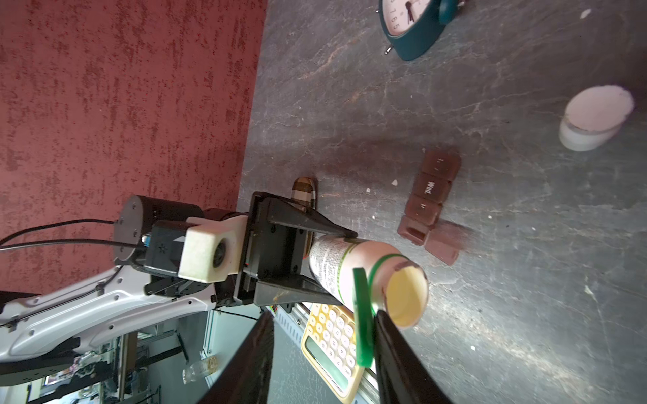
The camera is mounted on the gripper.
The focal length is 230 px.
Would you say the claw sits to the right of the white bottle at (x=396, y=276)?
no

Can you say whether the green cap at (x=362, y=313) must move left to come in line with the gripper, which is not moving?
yes

